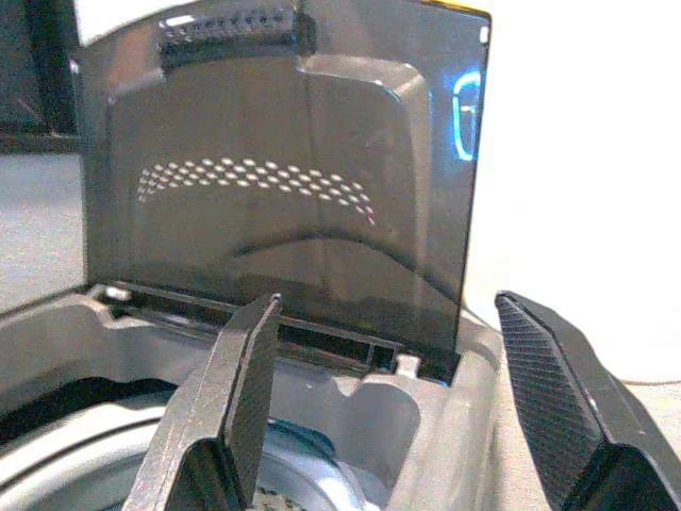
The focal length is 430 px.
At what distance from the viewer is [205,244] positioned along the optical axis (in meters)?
0.442

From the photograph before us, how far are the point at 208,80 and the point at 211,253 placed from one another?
16.8cm

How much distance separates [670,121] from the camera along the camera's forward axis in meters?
0.382

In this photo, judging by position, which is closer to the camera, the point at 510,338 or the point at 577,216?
the point at 510,338

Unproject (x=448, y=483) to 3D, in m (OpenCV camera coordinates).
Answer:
(0.057, 0.124, 0.226)

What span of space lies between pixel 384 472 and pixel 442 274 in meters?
0.163

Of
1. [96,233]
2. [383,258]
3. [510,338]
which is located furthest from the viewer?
[96,233]

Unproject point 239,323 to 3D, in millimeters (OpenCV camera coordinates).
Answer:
(-22, 16, 93)

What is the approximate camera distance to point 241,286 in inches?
17.17

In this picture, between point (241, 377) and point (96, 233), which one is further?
point (96, 233)

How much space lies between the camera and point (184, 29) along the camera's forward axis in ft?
1.303

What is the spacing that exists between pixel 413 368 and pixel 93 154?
0.412 metres

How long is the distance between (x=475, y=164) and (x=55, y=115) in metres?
0.613

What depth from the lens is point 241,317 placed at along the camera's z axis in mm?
95

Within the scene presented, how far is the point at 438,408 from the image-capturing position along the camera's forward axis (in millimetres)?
290

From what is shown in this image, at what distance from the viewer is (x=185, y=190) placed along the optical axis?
1.435ft

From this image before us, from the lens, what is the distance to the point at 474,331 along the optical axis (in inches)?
14.00

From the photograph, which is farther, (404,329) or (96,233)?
(96,233)

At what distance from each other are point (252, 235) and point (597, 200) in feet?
1.114

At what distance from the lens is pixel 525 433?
0.308ft

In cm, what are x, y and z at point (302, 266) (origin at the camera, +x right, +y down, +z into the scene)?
(-3.5, 1.6, 39.8)

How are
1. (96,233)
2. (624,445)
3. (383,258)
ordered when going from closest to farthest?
(624,445) → (383,258) → (96,233)

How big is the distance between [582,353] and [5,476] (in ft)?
1.801
